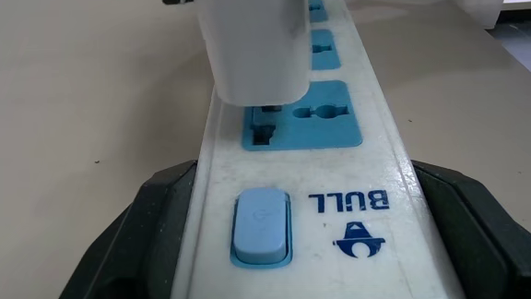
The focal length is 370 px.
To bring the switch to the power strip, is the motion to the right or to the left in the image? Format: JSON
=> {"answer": "right"}
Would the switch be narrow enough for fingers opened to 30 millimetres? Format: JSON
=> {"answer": true}
